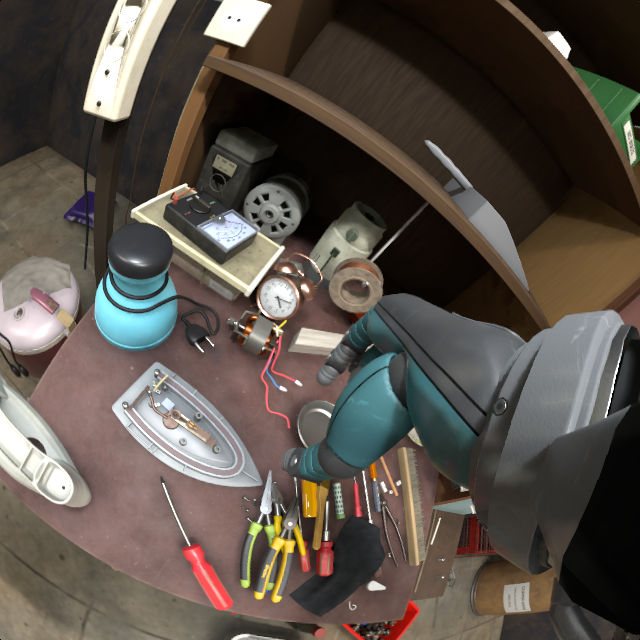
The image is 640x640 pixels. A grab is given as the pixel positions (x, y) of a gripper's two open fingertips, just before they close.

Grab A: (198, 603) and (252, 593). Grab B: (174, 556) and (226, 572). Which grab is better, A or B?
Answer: B

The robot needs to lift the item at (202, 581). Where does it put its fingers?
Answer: [[171, 551], [206, 539]]

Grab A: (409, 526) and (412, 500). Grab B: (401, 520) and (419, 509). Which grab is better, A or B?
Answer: B

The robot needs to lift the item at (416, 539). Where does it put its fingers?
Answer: [[394, 501], [422, 499]]

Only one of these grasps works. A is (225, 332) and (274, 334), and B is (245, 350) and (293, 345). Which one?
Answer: A

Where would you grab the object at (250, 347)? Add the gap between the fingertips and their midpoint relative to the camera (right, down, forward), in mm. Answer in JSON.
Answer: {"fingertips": [[227, 344], [274, 331]], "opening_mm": 87, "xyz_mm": [-103, 27, 405]}

